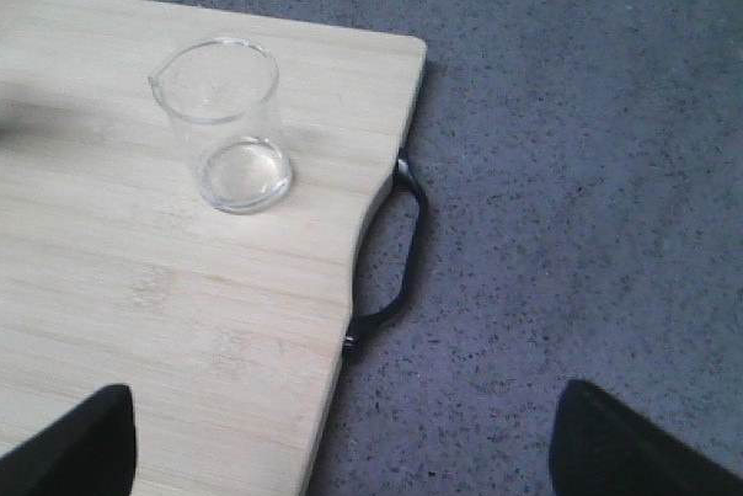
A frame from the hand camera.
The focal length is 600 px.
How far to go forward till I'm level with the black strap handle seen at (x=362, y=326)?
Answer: 12.0 centimetres
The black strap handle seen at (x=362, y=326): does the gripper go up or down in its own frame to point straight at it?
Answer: down
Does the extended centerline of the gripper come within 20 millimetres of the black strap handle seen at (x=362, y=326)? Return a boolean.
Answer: false
